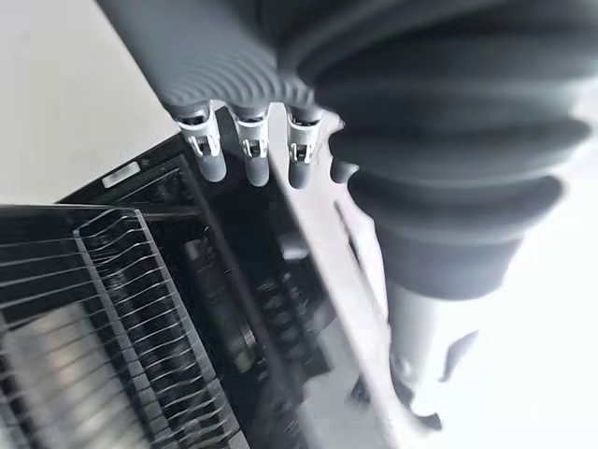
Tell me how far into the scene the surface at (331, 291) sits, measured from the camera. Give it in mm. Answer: about 341 mm
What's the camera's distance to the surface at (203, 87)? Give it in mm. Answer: about 81 mm
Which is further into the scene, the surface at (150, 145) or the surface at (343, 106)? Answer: the surface at (150, 145)
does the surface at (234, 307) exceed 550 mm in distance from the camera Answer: nope
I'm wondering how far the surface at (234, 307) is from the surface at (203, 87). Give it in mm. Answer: about 353 mm
